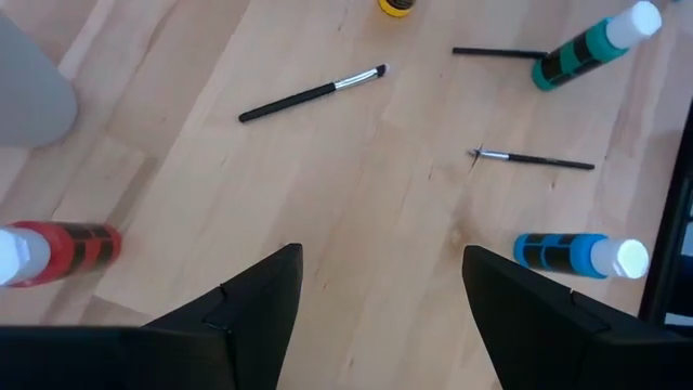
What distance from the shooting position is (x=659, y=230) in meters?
0.378

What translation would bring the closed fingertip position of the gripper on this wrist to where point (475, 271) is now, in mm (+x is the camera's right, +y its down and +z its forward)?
(25, 1, -13)

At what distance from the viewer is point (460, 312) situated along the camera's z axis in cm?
31.1

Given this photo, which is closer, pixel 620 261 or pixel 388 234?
pixel 620 261

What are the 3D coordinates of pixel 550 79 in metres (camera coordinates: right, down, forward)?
(0.193, -0.114, 0.334)

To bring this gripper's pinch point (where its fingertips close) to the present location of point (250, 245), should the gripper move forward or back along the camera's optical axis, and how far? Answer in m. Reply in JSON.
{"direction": "forward", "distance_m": 0.164}

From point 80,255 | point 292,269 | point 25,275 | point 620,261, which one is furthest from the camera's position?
point 620,261

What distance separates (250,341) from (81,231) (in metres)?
0.198

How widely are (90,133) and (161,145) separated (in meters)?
0.049

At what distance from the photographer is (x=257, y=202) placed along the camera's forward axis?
27.8 centimetres

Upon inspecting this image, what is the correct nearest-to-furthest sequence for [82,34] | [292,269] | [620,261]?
[292,269] < [620,261] < [82,34]

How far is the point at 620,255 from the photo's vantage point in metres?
0.236

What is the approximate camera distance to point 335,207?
0.958 feet

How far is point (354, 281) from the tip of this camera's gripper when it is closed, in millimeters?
187

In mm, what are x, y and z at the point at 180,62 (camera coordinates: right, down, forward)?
(-133, -107, 273)

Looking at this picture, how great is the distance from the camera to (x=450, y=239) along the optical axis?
0.314 meters

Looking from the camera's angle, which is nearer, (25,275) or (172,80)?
(25,275)

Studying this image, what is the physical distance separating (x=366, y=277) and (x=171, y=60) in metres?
0.233

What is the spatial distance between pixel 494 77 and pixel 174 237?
0.319 m

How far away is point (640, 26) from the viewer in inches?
10.16

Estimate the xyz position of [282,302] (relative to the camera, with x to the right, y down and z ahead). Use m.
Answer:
(-0.016, 0.025, 0.084)

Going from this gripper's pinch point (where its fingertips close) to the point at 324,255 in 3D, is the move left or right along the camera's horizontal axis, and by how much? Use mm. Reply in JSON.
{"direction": "left", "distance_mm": 31}

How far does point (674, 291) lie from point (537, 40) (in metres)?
0.301

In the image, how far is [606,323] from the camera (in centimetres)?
6.1

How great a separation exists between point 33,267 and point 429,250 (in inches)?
10.36

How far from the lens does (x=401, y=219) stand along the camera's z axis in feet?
1.000
